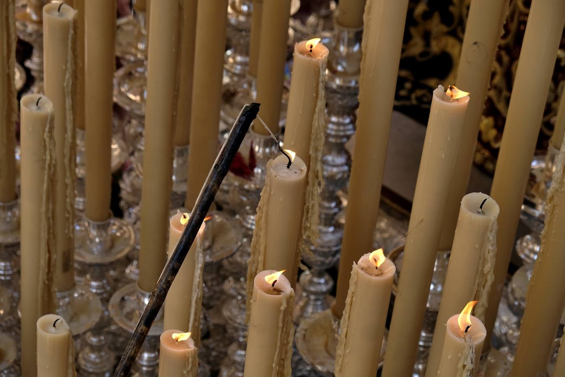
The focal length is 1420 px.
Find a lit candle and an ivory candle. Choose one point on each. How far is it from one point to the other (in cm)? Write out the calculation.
Lit candle: pixel (185, 281), depth ≈ 186.7 cm
Ivory candle: pixel (277, 215), depth ≈ 185.0 cm
Difference across the image ≈ 15.0 cm
Depth difference = 186.7 - 185.0 = 1.7 cm
Straight-line distance = sqrt(difference across the image^2 + depth difference^2) = sqrt(15.0^2 + 1.7^2) = 15.1 cm
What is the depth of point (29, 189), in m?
2.037
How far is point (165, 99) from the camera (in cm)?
215.1
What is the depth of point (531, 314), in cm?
200.2
